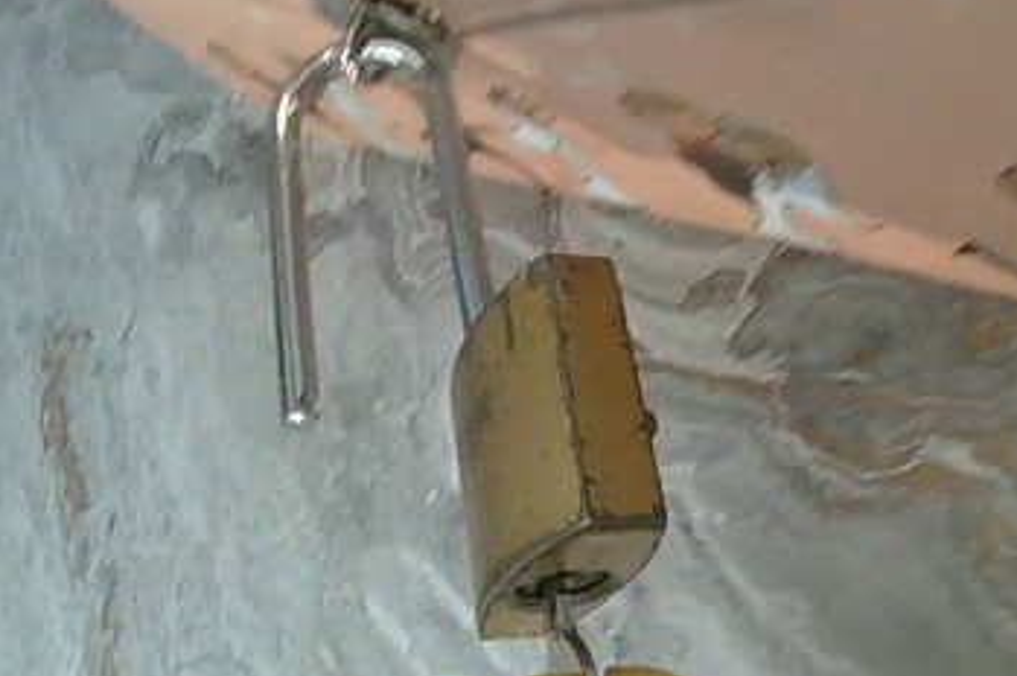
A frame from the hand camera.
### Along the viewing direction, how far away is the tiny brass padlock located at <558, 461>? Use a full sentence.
Looking through the camera, the tiny brass padlock located at <558, 461> is about 8.8 cm away.

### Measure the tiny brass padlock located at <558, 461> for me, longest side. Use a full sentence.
The longest measurement of the tiny brass padlock located at <558, 461> is around 3.0 cm.

